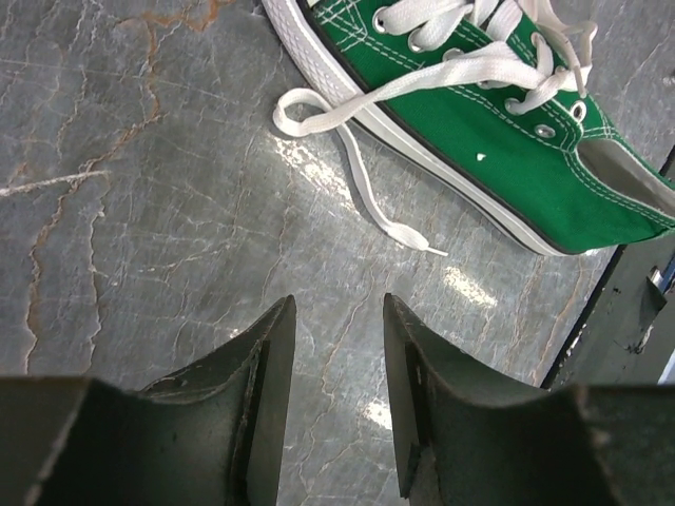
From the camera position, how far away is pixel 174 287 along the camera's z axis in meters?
0.178

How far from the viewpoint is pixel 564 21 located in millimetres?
251

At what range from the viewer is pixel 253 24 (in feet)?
0.579

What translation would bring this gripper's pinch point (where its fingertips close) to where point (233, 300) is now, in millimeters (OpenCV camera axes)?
(-49, 3, 40)

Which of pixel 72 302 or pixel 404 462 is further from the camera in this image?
pixel 72 302

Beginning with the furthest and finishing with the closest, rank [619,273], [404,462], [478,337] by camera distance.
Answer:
[619,273]
[478,337]
[404,462]

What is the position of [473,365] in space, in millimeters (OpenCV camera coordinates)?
(28, 24, 89)

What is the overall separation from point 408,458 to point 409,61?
0.151 m

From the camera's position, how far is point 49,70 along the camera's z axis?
0.490 ft

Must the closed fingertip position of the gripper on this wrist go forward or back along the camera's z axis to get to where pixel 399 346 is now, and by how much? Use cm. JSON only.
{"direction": "back", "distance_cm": 4.0}

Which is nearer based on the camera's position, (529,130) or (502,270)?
(529,130)

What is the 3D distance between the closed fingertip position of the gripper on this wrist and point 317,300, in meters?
0.059

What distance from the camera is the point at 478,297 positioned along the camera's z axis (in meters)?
0.252

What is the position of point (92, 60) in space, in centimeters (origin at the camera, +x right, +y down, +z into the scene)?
(-9.5, -7.3, 15.4)

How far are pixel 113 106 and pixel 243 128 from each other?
0.050m

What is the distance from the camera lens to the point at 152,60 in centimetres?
16.3

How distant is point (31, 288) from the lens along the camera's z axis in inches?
6.15

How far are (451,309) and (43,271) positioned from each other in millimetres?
201

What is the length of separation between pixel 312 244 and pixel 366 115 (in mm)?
65

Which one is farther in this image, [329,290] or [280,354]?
[329,290]

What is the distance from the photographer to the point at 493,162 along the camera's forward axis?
198 millimetres

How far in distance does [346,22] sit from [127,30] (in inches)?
3.34

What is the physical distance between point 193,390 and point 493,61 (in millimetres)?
157

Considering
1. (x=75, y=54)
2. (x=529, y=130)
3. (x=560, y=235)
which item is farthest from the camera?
(x=560, y=235)

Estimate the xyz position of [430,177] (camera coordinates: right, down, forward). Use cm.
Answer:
(4.7, -4.2, 22.5)

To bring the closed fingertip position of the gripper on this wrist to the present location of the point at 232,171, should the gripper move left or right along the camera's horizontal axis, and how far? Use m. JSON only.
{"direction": "left", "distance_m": 0.047}

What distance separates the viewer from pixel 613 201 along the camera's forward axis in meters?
0.210
